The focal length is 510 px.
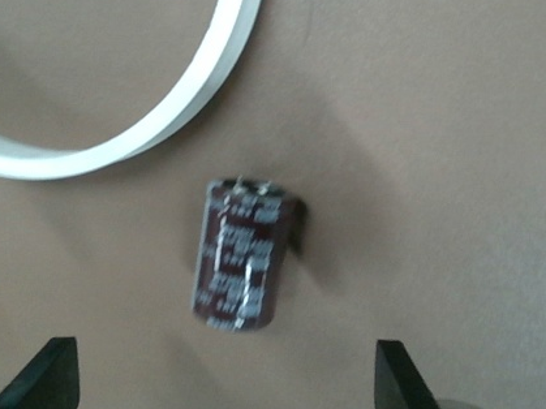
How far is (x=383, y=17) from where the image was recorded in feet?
0.55

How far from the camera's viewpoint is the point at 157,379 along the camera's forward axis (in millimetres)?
210

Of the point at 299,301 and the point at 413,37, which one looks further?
the point at 299,301

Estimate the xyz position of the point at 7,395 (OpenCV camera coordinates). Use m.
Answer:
(-0.062, 0.045, 0.118)

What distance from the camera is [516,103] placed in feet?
0.54

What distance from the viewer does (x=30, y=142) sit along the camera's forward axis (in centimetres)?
19.7

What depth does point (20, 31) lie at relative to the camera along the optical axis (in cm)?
18.8

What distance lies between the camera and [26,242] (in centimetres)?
20.7

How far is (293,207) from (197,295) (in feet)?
0.15

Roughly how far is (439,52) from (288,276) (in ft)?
0.31

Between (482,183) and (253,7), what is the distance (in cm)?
9.7

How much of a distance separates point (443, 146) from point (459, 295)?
5.3cm

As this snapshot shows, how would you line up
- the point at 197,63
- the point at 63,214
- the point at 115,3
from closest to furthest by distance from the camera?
1. the point at 197,63
2. the point at 115,3
3. the point at 63,214

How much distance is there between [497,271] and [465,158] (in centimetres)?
4.1

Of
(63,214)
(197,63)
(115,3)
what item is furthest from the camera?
(63,214)

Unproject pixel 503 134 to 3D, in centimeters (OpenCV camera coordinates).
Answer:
(7.7, -2.3, 16.8)

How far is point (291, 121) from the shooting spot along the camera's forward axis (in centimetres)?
17.9

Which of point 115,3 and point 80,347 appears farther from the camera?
point 80,347

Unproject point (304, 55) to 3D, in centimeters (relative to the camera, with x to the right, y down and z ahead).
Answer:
(1.1, -5.2, 17.3)

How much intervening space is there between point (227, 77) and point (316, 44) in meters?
0.03

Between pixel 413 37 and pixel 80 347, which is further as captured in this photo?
pixel 80 347

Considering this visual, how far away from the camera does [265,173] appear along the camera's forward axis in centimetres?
18.5

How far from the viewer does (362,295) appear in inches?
7.42
